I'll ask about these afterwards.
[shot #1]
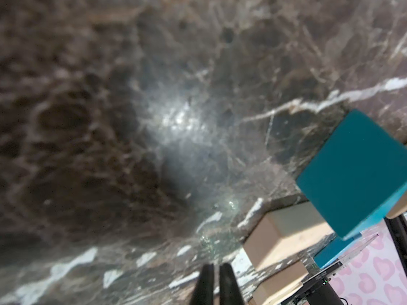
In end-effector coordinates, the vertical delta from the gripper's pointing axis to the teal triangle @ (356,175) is 3.5 centimetres up.
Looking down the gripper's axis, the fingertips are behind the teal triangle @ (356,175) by 1.4 centimetres.
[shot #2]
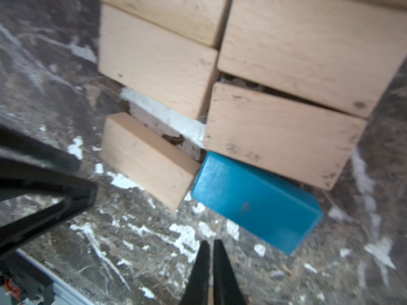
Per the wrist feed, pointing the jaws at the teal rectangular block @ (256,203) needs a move up.
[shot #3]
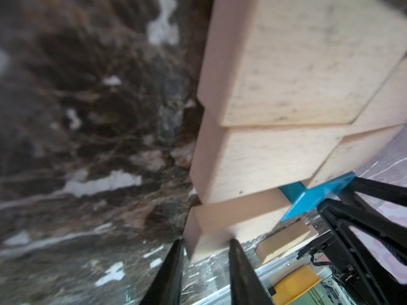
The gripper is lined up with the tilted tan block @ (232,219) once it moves 1.2 centimetres to the right and 2.5 centimetres up.
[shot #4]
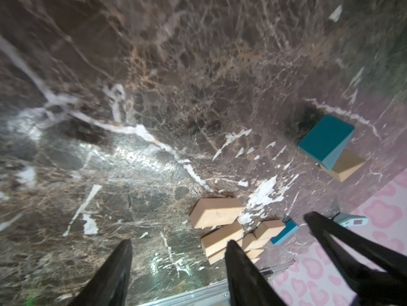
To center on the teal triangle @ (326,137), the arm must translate right.
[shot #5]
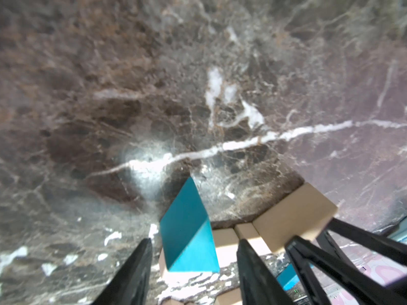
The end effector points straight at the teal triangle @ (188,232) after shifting 0.3 centimetres to the left and 1.6 centimetres up.
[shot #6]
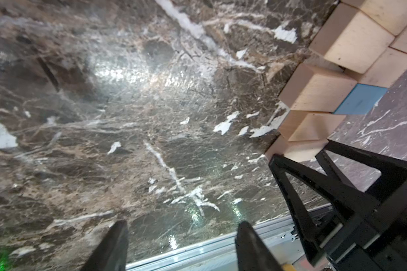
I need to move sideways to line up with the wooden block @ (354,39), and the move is 10.7 centimetres to the right.
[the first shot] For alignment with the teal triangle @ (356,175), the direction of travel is right.
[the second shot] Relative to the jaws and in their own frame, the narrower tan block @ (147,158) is 3.7 centimetres to the left, 4.1 centimetres up and 2.4 centimetres forward.
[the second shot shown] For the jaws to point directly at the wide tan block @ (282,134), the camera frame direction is up.
